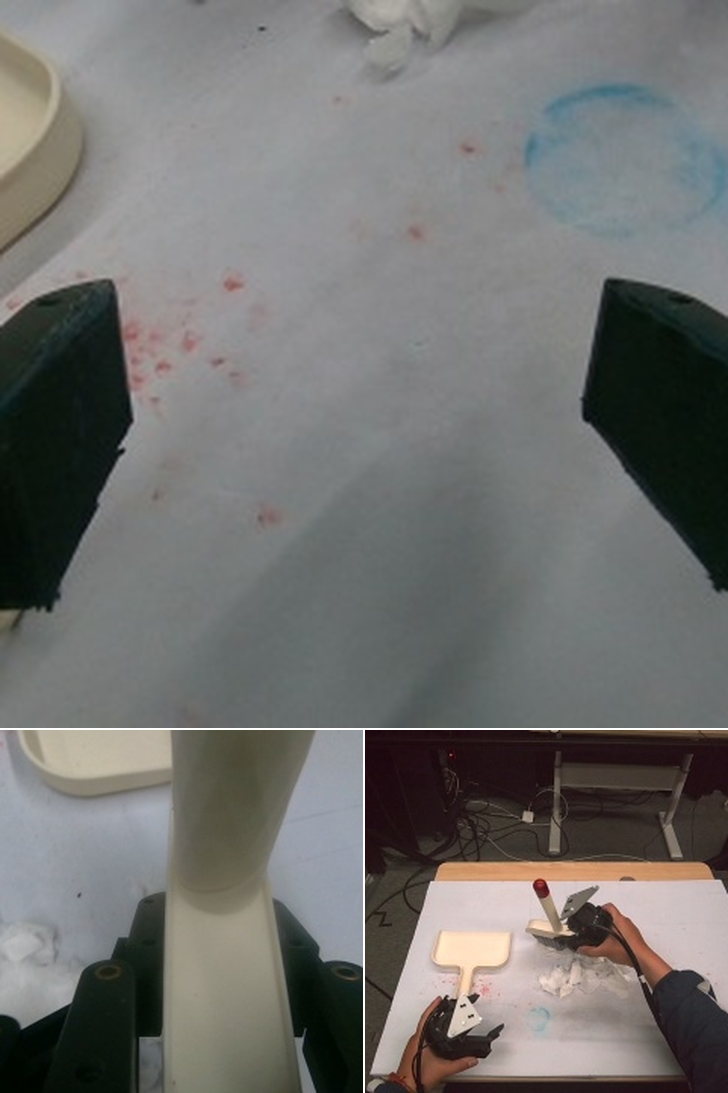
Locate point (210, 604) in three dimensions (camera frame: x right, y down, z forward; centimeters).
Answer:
(-2.9, 4.6, 12.3)

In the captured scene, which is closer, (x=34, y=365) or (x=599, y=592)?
(x=34, y=365)

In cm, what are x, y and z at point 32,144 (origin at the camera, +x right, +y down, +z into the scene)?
(-8.5, -5.6, 16.2)

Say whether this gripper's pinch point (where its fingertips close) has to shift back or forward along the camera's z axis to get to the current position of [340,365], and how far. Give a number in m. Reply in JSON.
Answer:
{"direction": "forward", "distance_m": 0.036}

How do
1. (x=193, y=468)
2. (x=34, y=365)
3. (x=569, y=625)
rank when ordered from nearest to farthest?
(x=34, y=365)
(x=569, y=625)
(x=193, y=468)

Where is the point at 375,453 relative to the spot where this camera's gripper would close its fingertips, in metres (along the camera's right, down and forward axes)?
(0.004, 0.023, 0.026)

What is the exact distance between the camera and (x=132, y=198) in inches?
6.92

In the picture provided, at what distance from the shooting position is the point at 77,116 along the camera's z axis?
19.5 centimetres

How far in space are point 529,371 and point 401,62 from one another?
10.3 centimetres

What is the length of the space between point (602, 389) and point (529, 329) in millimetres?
40

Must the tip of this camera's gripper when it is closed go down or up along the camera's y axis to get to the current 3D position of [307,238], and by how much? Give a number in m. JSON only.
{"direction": "up", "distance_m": 0.026}

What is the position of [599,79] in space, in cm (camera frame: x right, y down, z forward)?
(6.1, -7.4, 17.5)

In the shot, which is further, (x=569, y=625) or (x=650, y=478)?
(x=569, y=625)

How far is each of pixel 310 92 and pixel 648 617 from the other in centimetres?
15.4

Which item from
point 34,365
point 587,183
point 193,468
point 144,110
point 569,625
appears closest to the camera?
point 34,365

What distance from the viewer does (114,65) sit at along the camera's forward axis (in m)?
0.205

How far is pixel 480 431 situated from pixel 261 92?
121mm

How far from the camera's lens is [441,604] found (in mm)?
119

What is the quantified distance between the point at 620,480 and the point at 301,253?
0.087 metres

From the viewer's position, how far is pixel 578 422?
0.132 m

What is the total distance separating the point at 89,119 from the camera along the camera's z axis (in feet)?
0.636

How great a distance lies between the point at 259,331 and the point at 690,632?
4.00 inches

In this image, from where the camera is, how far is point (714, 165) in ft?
0.517

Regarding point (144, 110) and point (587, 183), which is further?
point (144, 110)

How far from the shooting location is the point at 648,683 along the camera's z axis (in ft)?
0.360

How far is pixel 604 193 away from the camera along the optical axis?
15.7cm

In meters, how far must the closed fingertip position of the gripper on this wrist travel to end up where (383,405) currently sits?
0.034
